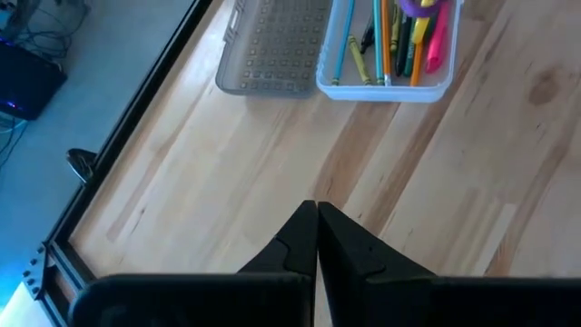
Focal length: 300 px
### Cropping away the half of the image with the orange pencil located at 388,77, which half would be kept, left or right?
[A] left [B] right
A

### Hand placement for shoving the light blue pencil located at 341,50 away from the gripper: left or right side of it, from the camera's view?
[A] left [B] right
A

